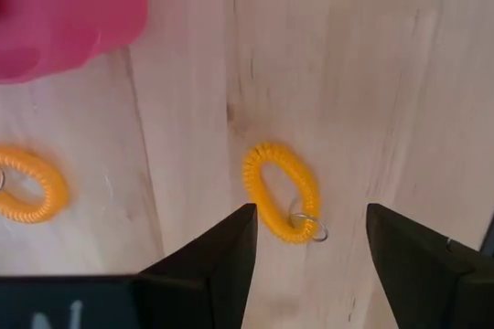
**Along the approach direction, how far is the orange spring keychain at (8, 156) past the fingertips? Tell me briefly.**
About 6.0 centimetres.

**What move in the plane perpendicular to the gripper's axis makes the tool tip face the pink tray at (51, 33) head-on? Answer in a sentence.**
Move 7.7 centimetres to the left and 6.3 centimetres up to align with the pink tray.

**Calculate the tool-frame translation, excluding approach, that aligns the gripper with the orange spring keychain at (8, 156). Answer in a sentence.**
It needs 16.7 centimetres to the left and 0.4 centimetres up.

